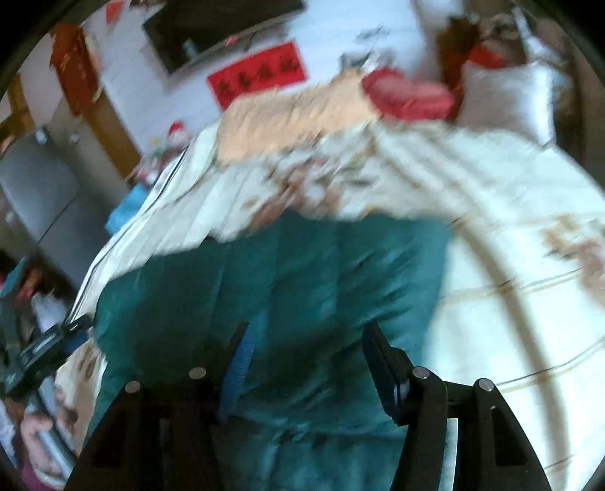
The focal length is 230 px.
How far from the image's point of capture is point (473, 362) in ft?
0.476

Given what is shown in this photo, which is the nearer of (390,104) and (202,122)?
(390,104)

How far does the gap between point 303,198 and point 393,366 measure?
1.077 ft

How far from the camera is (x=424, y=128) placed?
0.439 meters

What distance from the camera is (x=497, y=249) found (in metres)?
0.193

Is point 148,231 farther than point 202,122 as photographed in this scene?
No

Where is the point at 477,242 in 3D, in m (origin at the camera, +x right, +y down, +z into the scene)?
(0.192, -0.029, 0.207)

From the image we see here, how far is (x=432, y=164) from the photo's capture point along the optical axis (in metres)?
0.330

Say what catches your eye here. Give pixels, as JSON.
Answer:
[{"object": "folded teal panel", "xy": [303, 272]}]

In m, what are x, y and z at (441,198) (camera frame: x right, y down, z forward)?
(0.179, -0.091, 0.258)

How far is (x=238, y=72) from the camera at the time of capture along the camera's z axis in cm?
80.6

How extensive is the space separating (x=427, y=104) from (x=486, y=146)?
0.369m

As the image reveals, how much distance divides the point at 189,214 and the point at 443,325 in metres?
0.573

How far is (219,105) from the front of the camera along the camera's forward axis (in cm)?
93.6

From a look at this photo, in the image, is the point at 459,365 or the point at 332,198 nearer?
the point at 459,365

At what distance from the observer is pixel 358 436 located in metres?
0.124

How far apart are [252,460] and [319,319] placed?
0.127m

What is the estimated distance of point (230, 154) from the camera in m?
0.820
